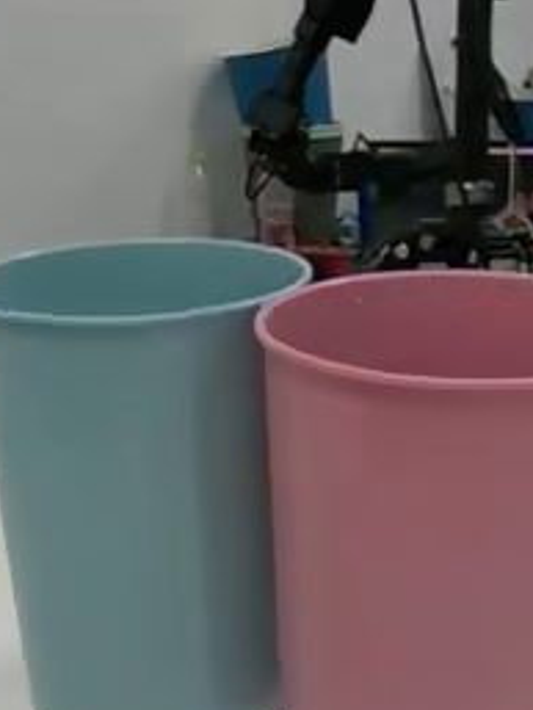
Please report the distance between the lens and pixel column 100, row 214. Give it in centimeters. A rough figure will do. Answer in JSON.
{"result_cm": 199}
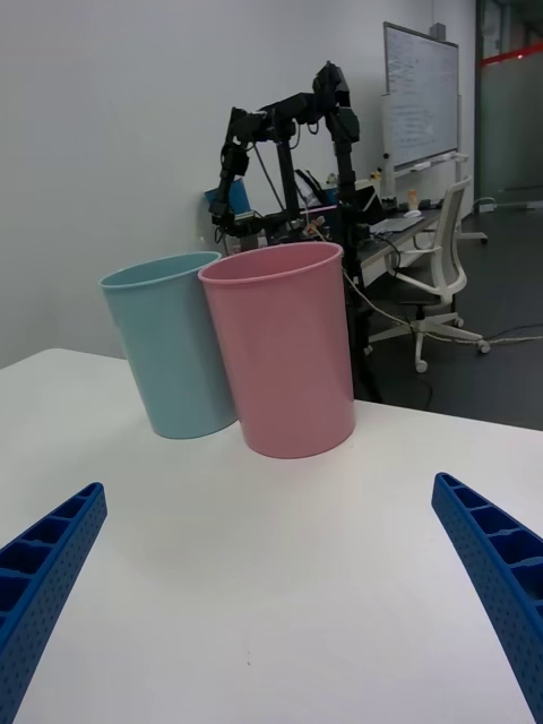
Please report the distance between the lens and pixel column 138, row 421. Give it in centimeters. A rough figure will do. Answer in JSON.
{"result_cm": 68}
